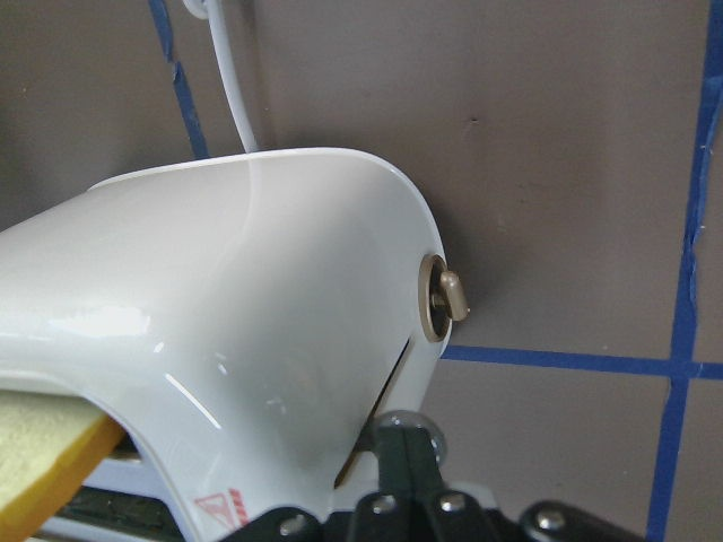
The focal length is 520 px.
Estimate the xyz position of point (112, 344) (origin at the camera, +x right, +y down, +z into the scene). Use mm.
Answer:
(-65, 19, 137)

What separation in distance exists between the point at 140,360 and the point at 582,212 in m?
0.194

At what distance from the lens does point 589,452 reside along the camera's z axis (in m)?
0.296

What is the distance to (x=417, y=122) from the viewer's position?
0.802 feet

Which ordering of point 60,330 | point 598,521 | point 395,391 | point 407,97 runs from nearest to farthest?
point 598,521 → point 60,330 → point 395,391 → point 407,97

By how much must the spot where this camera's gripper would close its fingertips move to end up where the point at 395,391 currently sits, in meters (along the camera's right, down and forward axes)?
(0.000, -0.014, 0.031)

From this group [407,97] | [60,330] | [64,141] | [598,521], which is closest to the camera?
[598,521]

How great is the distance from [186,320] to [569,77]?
178 millimetres

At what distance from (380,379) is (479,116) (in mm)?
127

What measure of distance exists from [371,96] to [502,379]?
16.8cm

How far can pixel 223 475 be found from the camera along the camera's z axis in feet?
0.461

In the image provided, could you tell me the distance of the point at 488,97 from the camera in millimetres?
229

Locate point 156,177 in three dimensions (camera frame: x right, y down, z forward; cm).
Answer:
(-10.5, -4.9, 26.8)

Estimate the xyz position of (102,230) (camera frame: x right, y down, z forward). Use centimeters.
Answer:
(-9.8, -1.6, 19.6)

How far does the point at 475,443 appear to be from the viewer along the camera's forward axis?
0.322 meters

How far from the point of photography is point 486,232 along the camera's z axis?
25.7 centimetres

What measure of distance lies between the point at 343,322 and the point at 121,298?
0.218 feet

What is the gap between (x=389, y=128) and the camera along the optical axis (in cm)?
25.0

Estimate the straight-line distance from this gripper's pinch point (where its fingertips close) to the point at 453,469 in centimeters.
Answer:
19.7

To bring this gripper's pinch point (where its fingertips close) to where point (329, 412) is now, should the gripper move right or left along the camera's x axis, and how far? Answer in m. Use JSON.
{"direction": "left", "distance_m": 0.022}

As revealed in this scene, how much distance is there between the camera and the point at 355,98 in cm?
24.9

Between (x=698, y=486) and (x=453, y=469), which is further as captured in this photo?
(x=453, y=469)

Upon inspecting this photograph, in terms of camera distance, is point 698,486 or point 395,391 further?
point 698,486

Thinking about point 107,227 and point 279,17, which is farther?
point 279,17

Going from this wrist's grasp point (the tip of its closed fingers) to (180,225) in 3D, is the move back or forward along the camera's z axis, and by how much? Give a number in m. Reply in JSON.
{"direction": "forward", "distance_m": 0.025}

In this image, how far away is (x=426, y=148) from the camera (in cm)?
24.9

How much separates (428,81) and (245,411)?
16.8 centimetres
